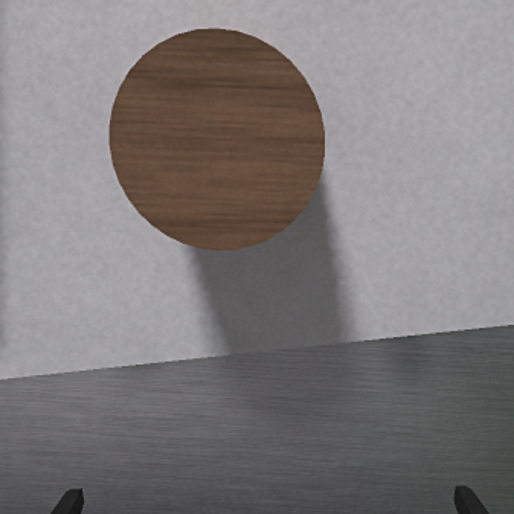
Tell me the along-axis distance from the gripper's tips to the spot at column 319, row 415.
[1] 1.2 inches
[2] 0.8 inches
[2]
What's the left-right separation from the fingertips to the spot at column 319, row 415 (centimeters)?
1.2 centimeters right.
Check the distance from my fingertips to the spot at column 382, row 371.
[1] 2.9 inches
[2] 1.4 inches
[2]
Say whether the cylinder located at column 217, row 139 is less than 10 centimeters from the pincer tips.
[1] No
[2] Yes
[2]
